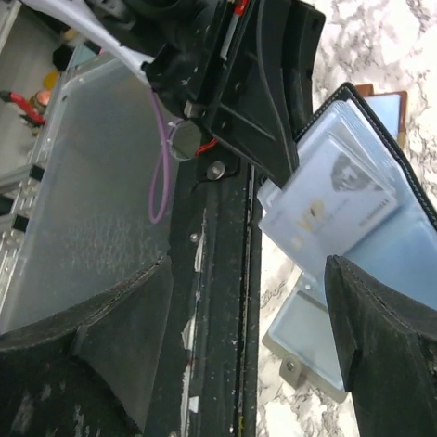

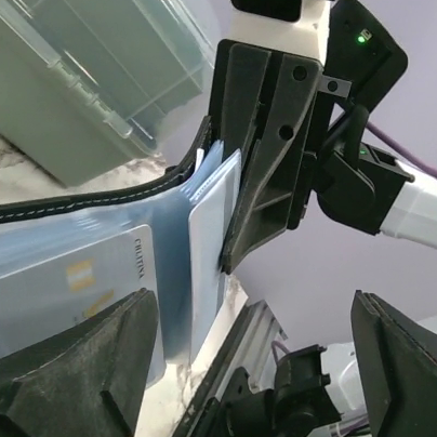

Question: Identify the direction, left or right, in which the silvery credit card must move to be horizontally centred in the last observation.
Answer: Right.

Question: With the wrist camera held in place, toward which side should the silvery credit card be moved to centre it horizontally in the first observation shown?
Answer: Left.

